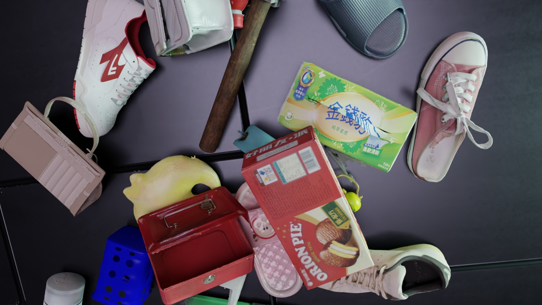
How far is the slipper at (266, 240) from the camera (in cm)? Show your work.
Opposite edges: (236, 191), (295, 294)
Physical size across the view: about 20.5 cm
Size in pixels = sqrt((295 - 236)^2 + (294 - 191)^2) = 119 px
Focal length: about 390 px
Distance = focal length * physical size / size in pixels = 390 * 20.5 / 119 = 67.2 cm
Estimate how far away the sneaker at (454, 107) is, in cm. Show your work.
Opposite edges: (445, 38), (445, 175)
Physical size across the view: about 20.9 cm
Size in pixels = 175 - 38 = 137 px
Distance = focal length * physical size / size in pixels = 390 * 20.9 / 137 = 59.5 cm
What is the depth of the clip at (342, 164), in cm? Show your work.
Opposite edges: (324, 146), (366, 165)
Physical size across the view: about 7.8 cm
Size in pixels = sqrt((366 - 324)^2 + (165 - 146)^2) = 46 px
Distance = focal length * physical size / size in pixels = 390 * 7.8 / 46 = 66.1 cm
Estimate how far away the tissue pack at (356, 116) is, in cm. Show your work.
Opposite edges: (289, 91), (403, 144)
Physical size across the view: about 19.0 cm
Size in pixels = sqrt((403 - 289)^2 + (144 - 91)^2) = 126 px
Distance = focal length * physical size / size in pixels = 390 * 19.0 / 126 = 58.8 cm
